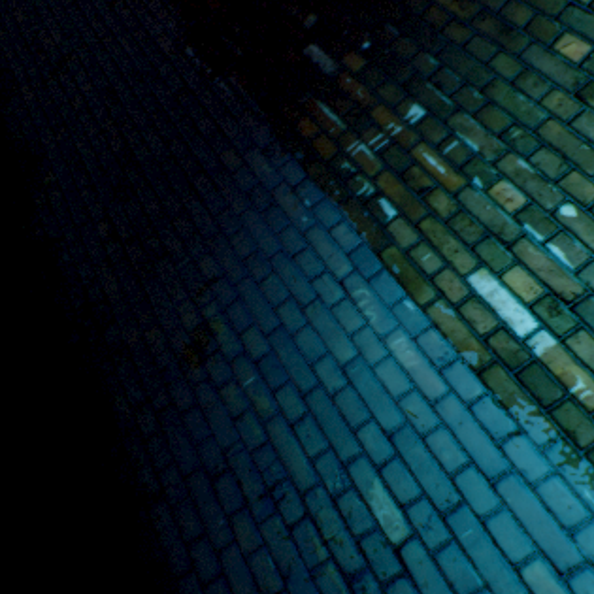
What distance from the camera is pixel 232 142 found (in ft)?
9.88

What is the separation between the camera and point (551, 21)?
96.0 inches

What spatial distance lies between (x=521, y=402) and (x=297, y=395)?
31.0 inches

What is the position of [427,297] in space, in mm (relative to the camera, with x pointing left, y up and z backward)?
(-473, -1, -2266)

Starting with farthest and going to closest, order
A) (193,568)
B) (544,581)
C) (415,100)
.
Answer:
(415,100), (193,568), (544,581)

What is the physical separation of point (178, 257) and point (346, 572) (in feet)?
5.11

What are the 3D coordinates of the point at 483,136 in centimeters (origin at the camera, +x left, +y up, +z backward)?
(-73, 63, -244)

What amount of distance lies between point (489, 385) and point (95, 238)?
6.82 feet

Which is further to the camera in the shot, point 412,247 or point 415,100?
point 415,100

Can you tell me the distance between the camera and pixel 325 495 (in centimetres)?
209

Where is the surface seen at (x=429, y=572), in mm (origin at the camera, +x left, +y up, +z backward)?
(-399, -849, -1876)

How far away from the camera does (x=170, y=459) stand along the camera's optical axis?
2370mm

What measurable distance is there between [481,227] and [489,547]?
1116 millimetres

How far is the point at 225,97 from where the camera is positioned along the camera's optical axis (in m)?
3.18

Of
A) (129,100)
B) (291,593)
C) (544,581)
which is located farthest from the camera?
(129,100)

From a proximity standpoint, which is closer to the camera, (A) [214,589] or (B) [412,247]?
(A) [214,589]

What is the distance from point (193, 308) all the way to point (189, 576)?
1085 millimetres

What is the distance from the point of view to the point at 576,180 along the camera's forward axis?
2.20m

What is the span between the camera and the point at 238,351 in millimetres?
2473

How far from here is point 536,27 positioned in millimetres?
2474

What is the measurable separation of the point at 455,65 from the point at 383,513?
1857mm

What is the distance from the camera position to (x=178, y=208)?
2.96 m

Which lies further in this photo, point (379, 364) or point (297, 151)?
point (297, 151)
